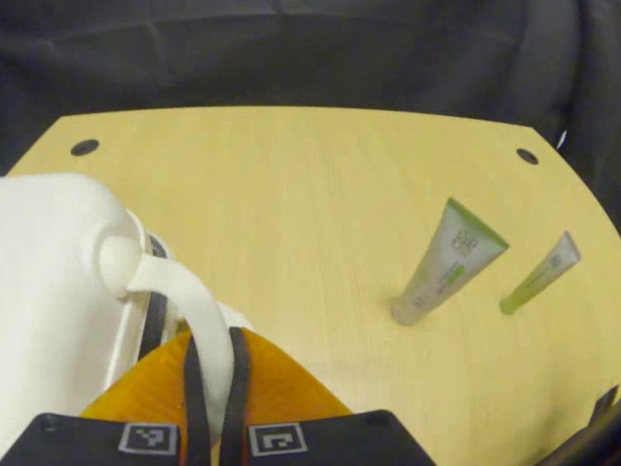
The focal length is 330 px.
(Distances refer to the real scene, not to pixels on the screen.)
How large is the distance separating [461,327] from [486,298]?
0.208 ft

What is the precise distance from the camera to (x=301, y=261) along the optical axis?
0.403m

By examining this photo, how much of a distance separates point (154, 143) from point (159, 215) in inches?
8.54

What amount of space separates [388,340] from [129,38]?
100.5 cm

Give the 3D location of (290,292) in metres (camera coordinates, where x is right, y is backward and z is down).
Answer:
(-0.020, -0.374, 0.077)

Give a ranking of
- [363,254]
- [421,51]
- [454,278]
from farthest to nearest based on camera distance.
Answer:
[421,51], [363,254], [454,278]

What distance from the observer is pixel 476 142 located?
644 millimetres

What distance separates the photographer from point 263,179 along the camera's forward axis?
1.631ft

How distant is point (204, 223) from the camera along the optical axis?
425 millimetres

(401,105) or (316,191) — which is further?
(401,105)

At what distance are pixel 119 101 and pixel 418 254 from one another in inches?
38.17

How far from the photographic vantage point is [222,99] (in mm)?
870

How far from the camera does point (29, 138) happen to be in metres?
0.855

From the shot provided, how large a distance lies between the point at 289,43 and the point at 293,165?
0.505 metres

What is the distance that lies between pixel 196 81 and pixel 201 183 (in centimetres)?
55.0

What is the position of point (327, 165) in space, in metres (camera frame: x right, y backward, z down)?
(0.032, -0.535, -0.124)

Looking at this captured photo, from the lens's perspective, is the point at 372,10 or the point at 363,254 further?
the point at 372,10

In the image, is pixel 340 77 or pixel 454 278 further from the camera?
pixel 340 77

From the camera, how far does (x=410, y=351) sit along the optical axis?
1.110ft

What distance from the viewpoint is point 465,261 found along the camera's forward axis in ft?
0.843

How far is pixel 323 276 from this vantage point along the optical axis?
0.393 metres

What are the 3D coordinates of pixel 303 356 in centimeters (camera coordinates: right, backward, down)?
(0.0, -32.6, 14.7)

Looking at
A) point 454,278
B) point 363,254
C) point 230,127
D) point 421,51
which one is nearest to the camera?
point 454,278
